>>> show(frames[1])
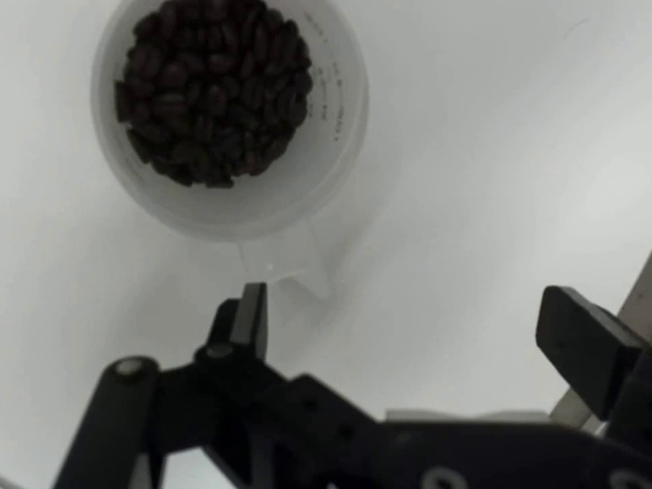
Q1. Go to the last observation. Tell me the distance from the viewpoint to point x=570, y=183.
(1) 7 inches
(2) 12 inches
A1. (2) 12 inches

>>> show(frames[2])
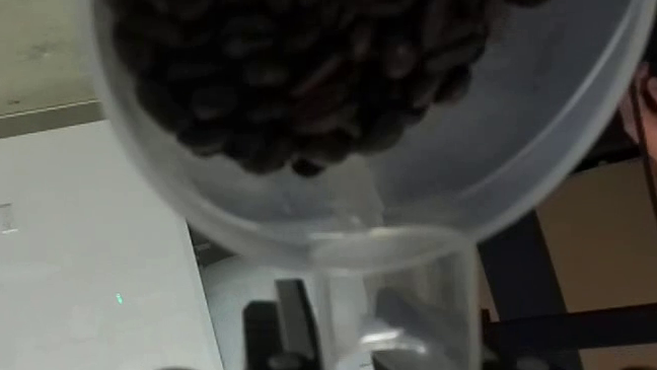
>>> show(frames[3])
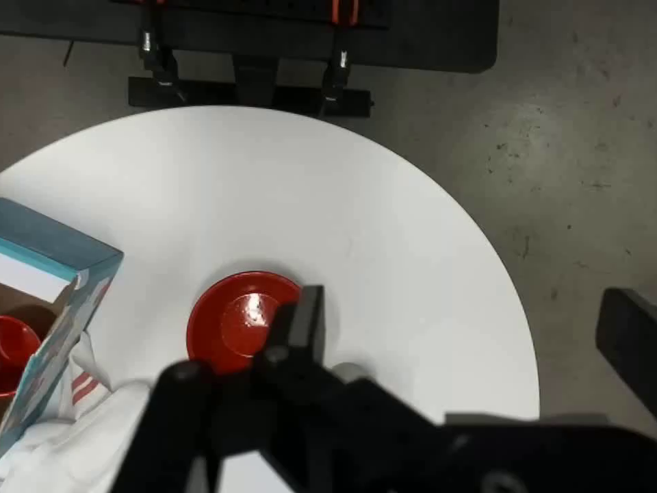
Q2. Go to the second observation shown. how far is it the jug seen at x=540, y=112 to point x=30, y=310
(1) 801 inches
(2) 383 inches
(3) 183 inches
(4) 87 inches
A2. (4) 87 inches

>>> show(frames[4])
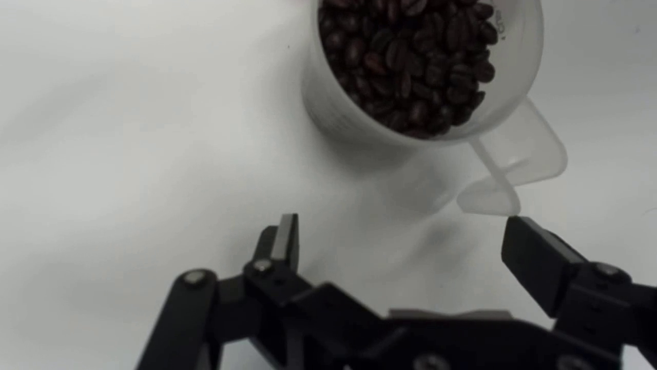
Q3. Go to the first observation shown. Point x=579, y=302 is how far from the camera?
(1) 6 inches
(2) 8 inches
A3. (1) 6 inches

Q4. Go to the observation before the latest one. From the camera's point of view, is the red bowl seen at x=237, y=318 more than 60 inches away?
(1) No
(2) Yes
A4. (1) No

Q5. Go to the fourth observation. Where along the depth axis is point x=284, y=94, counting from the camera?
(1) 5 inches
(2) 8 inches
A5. (2) 8 inches

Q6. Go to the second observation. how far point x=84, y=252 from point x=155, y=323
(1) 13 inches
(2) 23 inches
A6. (1) 13 inches

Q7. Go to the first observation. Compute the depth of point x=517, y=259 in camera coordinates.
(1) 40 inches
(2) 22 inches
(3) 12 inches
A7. (3) 12 inches

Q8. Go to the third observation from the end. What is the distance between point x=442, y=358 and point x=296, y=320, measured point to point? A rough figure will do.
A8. 1 inch

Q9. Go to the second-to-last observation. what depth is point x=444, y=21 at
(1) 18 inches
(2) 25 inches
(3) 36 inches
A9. (2) 25 inches

